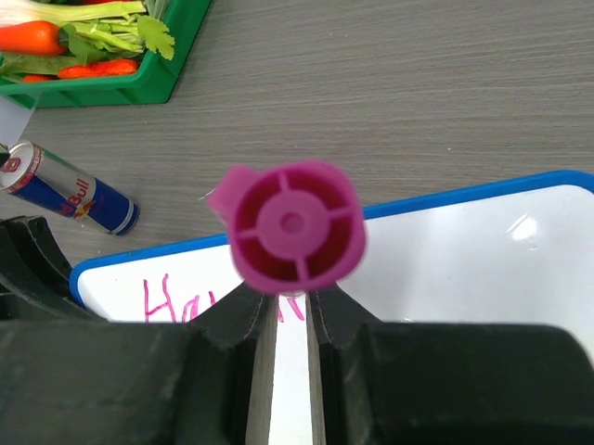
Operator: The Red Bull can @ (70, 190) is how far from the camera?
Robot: 35.4 centimeters
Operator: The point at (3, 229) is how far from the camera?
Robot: 22.0 centimeters
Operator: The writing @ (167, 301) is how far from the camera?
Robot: 21.7 centimeters
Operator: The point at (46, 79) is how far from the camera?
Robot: 55.7 centimeters
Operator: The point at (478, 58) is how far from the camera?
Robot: 34.7 centimeters
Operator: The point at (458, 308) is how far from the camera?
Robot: 17.4 centimeters
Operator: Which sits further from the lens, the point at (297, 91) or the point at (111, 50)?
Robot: The point at (111, 50)
